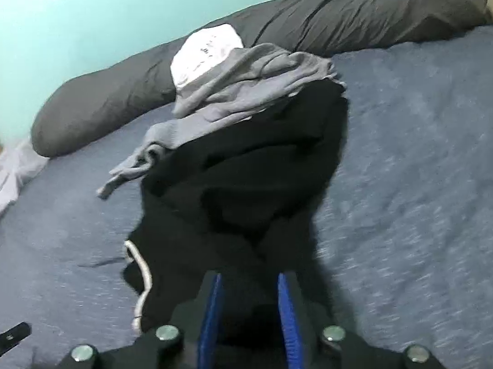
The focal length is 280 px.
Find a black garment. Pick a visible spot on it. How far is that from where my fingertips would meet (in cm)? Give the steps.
Where the fingertips would meet: at (252, 286), depth ~ 12.9 cm
Black garment: at (229, 205), depth ~ 30.0 cm
Forward = object depth - fingertip depth = 30.0 - 12.9 = 17.1 cm
Right of the fingertips ~ -2.3 cm
Down from the fingertips ~ -4.0 cm
Total distance = sqrt(forward**2 + right**2 + down**2) = sqrt(17.1**2 + (-2.3)**2 + (-4.0)**2) = 17.7 cm
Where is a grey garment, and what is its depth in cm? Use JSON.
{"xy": [255, 77], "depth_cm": 65.2}
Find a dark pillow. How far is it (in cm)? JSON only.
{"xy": [387, 2], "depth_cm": 54.6}
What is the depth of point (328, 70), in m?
0.581
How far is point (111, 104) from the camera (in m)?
0.831
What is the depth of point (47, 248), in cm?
52.4
